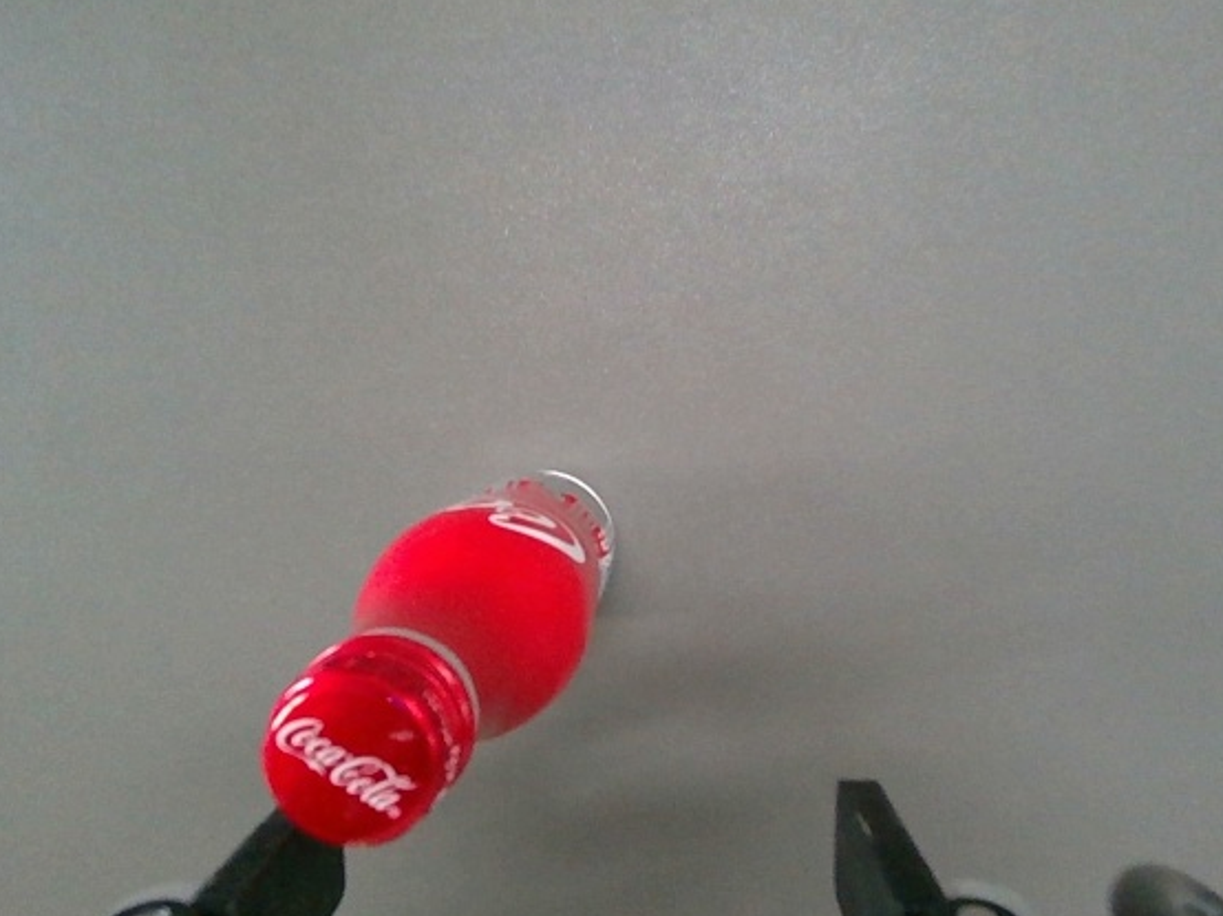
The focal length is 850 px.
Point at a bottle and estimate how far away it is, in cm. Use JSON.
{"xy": [473, 614], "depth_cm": 14.8}
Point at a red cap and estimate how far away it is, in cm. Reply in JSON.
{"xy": [369, 736], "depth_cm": 11.2}
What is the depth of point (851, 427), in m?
0.288
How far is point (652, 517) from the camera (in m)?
0.294
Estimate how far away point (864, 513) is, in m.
0.291
